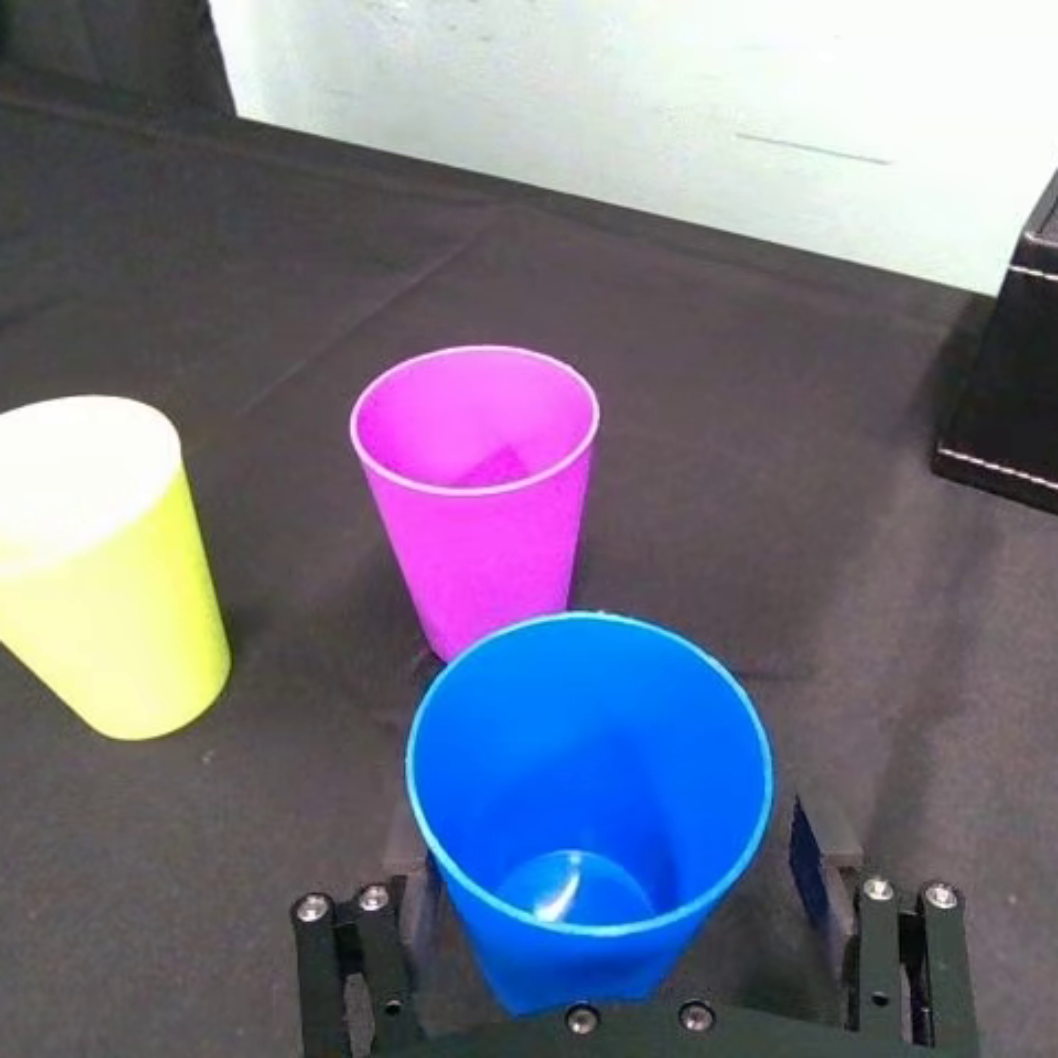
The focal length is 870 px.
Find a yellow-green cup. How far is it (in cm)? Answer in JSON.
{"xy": [51, 516], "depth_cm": 23.6}
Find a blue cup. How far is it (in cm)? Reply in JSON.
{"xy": [605, 843], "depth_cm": 20.7}
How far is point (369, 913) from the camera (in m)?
0.147
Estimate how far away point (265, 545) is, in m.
0.306
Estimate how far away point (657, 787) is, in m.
0.181
